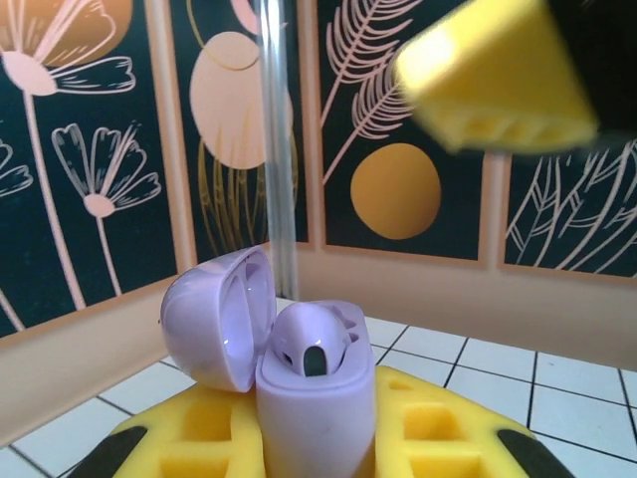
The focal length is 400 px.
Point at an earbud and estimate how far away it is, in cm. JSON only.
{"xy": [311, 339], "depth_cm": 6.3}
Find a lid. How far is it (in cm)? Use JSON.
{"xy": [220, 308], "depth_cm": 6.5}
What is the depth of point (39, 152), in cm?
47.3
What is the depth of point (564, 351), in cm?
63.7
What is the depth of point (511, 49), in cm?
11.4
